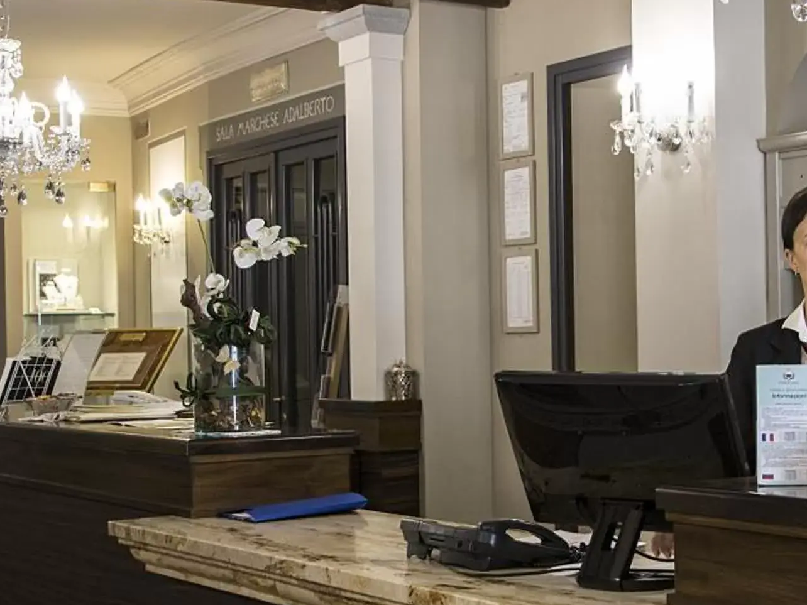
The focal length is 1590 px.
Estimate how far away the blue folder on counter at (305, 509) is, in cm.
435.2
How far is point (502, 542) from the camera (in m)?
3.326
